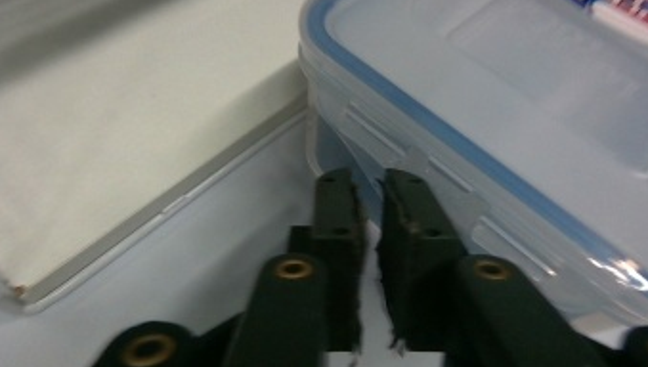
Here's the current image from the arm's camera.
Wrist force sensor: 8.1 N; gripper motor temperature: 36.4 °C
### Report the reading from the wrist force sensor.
The wrist force sensor reads 8.1 N.

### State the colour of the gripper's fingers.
The gripper's fingers are black.

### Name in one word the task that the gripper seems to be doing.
Grasping

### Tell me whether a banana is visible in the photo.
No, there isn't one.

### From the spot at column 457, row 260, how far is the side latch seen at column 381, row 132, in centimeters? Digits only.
3.6

